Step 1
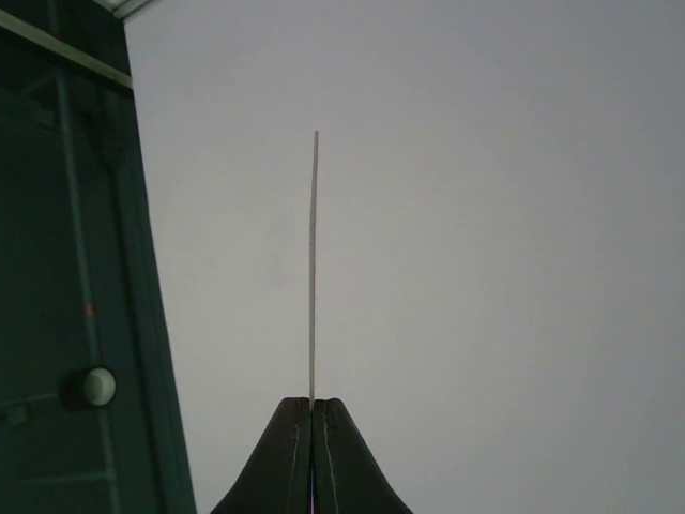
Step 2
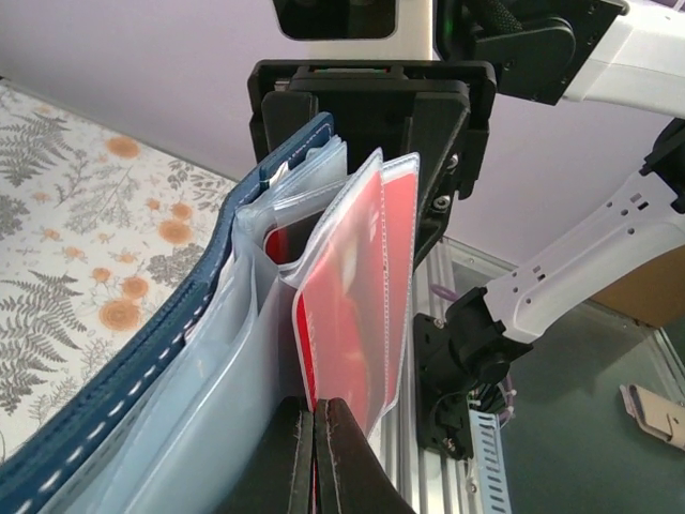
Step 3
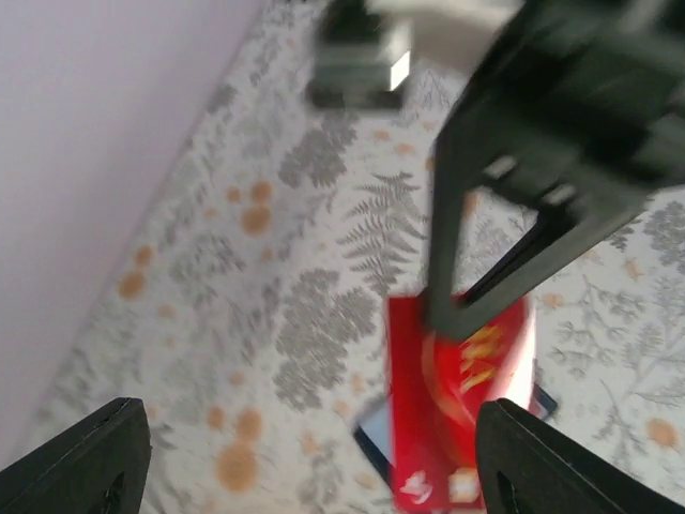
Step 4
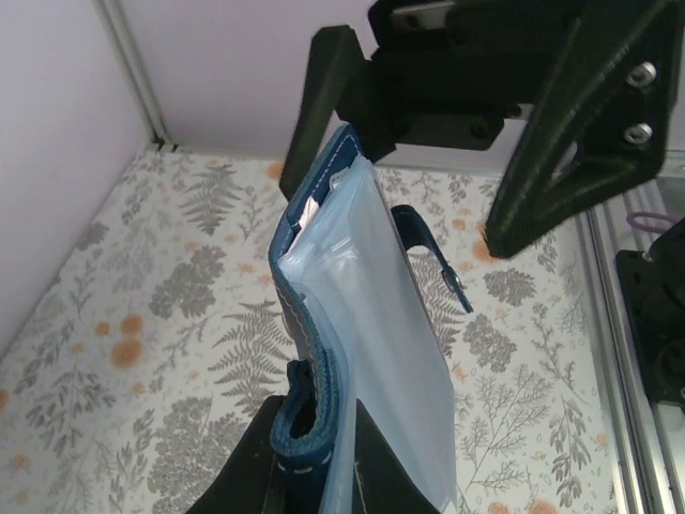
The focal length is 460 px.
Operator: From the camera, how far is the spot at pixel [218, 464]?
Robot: It's 0.474 meters away.
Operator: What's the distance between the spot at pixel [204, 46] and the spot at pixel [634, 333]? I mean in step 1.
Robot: 0.562 meters or so.
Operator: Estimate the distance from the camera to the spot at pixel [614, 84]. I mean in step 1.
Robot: Its depth is about 0.407 meters.
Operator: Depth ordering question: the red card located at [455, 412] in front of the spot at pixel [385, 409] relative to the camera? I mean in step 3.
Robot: yes
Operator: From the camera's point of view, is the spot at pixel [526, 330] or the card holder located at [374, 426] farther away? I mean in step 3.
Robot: It would be the card holder located at [374, 426].
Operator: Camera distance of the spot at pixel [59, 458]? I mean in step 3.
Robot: The depth is 0.066 meters.
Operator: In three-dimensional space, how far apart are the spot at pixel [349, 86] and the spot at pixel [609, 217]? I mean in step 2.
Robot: It comes to 0.350 meters.
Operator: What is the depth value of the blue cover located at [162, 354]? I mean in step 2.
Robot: 0.065 meters from the camera.
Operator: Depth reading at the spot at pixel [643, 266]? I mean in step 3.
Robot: I'd estimate 0.452 meters.
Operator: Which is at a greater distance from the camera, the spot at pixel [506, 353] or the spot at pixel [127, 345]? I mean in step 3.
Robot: It would be the spot at pixel [127, 345].
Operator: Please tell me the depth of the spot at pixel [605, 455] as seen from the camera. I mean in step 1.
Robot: Maybe 0.384 meters.
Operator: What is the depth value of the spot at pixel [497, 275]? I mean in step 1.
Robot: Maybe 0.430 meters.
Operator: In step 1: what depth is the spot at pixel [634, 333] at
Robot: I'd say 0.385 meters.
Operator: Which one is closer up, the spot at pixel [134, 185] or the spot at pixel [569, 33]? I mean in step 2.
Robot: The spot at pixel [569, 33] is nearer.
